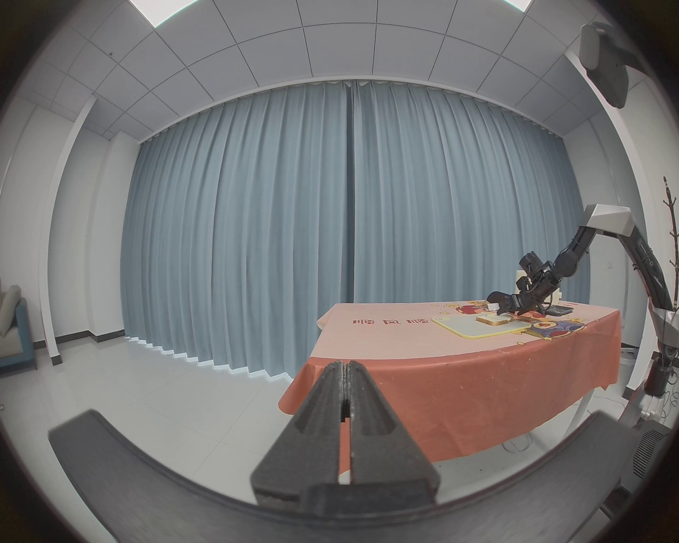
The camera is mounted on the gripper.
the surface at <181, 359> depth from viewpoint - 56.3 in.
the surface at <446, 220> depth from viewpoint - 51.3 in.
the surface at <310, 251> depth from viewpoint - 54.2 in.
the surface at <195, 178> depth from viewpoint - 57.9 in.
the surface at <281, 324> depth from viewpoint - 57.1 in.
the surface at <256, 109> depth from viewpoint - 56.3 in.
